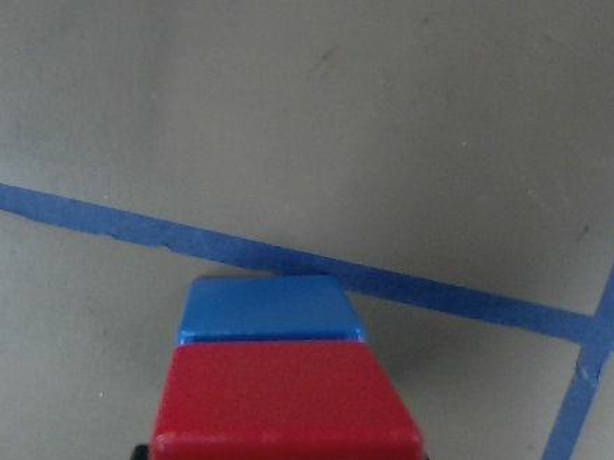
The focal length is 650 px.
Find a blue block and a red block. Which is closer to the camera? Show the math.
Blue block: at (269, 311), depth ≈ 18.0 cm
Red block: at (286, 445), depth ≈ 12.4 cm
Depths: 12.4 < 18.0
Closer to the camera: red block
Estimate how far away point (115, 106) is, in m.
0.203
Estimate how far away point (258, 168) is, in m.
0.207
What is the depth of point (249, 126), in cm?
20.4
